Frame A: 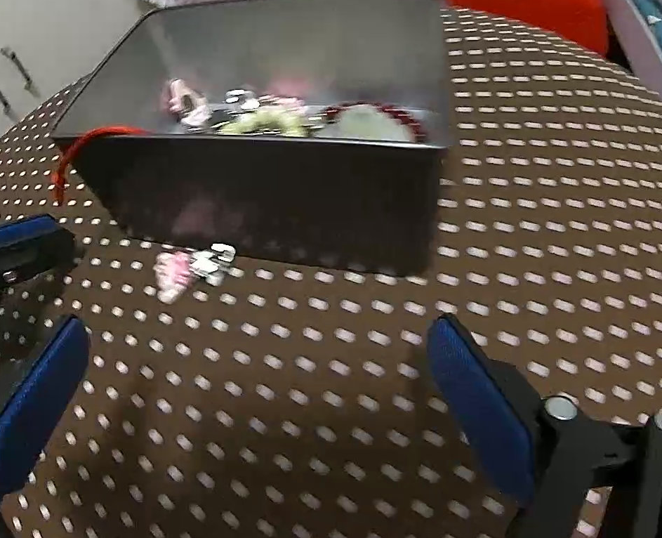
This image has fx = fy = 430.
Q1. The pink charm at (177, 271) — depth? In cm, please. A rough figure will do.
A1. 17 cm

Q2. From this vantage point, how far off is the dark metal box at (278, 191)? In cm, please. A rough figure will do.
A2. 13 cm

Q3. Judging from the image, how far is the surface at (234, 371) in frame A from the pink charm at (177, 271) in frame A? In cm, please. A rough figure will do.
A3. 5 cm

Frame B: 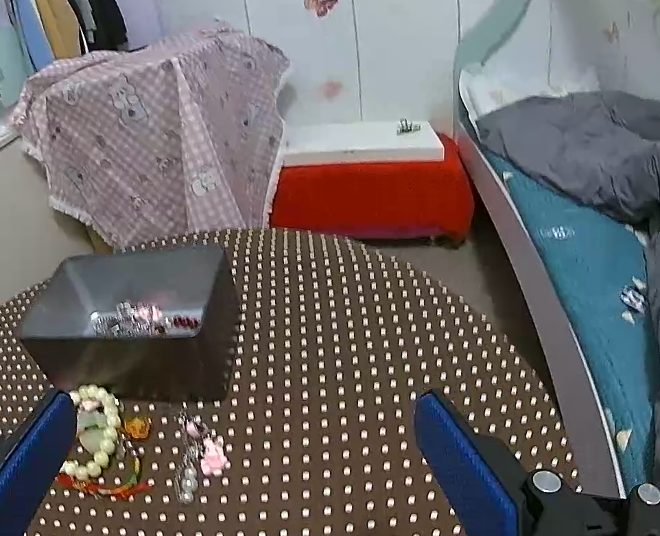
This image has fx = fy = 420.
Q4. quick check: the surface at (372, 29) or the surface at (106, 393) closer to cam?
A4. The surface at (106, 393)

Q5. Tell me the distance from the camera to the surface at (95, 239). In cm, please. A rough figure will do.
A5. 113 cm

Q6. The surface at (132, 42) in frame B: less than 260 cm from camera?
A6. Yes

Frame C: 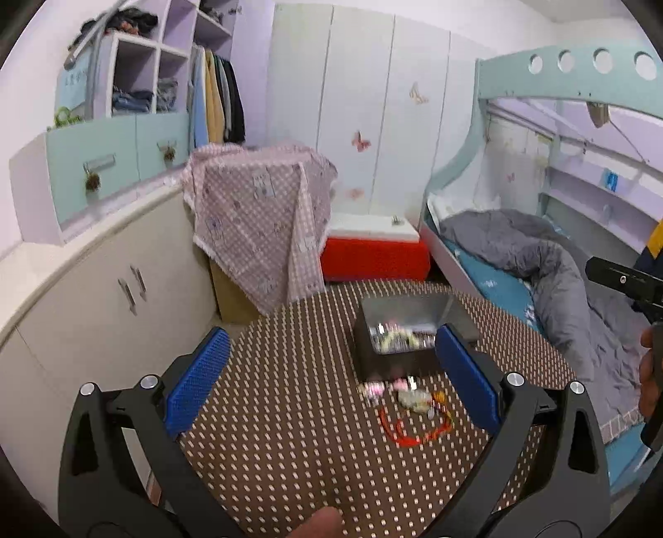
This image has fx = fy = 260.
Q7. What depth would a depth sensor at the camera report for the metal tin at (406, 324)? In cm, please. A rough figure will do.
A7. 36 cm

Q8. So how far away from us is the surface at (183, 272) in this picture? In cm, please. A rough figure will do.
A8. 87 cm

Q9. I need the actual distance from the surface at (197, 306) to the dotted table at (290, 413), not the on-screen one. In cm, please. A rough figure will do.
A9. 96 cm

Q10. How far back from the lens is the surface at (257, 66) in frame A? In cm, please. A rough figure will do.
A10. 20 cm

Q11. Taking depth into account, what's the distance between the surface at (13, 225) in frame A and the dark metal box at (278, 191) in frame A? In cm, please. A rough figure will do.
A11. 13 cm

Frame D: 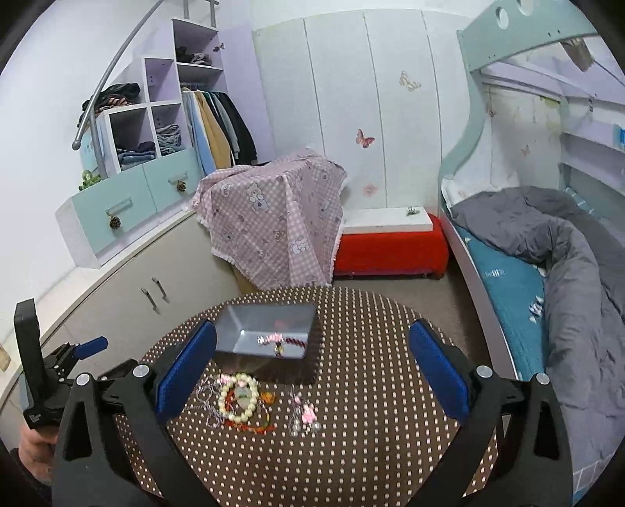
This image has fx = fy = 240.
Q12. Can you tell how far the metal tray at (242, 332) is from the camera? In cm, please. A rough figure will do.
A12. 38 cm

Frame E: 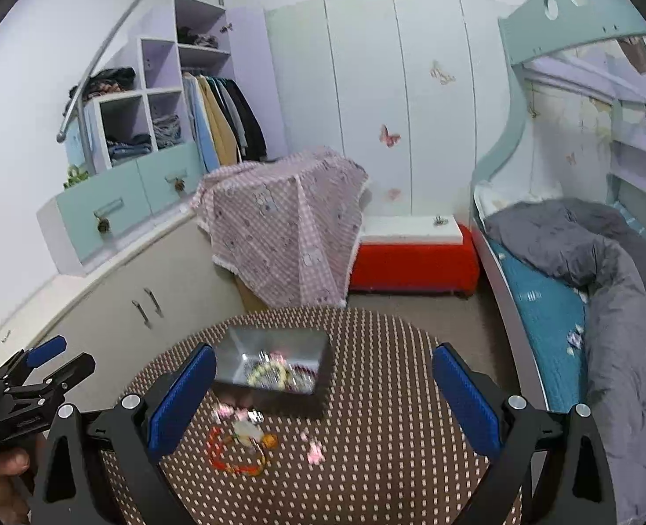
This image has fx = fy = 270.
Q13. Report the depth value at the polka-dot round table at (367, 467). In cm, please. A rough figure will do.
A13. 22 cm

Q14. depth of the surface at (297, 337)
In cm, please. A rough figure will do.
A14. 34 cm

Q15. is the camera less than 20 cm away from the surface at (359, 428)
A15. No

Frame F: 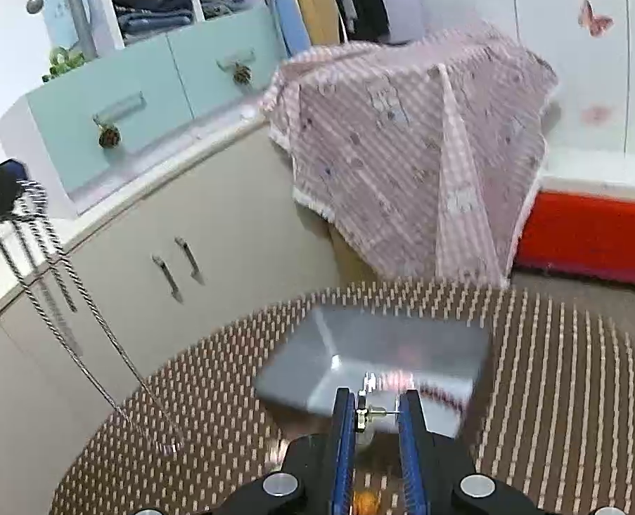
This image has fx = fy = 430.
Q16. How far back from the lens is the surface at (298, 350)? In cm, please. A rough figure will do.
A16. 31 cm

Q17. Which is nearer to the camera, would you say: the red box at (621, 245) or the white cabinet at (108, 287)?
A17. The white cabinet

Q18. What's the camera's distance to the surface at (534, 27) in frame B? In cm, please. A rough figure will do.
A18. 131 cm

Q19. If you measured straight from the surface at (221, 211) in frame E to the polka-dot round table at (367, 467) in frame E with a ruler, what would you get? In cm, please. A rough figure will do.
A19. 107 cm

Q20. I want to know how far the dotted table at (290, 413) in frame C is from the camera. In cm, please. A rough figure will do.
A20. 23 cm

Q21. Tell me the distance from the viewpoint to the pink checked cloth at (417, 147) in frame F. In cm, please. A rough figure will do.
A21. 94 cm

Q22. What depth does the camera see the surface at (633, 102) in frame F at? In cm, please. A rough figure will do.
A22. 113 cm

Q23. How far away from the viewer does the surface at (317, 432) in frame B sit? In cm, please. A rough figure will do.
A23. 25 cm

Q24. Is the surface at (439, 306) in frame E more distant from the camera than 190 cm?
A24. No

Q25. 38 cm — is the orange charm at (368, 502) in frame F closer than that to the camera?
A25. Yes

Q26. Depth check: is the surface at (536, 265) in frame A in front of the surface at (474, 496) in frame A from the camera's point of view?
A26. No

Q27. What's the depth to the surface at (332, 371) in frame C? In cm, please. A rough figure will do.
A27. 29 cm

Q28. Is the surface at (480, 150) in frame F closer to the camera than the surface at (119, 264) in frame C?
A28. No

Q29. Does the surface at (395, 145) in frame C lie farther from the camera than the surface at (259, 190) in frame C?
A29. Yes

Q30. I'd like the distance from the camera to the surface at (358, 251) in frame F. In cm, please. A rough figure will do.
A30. 121 cm

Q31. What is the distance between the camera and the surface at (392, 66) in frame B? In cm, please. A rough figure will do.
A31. 147 cm

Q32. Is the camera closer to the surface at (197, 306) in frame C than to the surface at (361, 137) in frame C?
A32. Yes

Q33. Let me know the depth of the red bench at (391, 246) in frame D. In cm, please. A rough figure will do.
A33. 137 cm

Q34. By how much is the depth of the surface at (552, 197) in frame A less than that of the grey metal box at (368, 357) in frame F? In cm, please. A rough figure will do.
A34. 18 cm

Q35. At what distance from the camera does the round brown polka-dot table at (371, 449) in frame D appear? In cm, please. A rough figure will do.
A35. 19 cm

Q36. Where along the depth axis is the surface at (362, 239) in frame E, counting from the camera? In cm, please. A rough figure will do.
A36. 145 cm

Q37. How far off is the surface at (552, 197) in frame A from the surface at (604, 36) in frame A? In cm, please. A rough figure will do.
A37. 125 cm

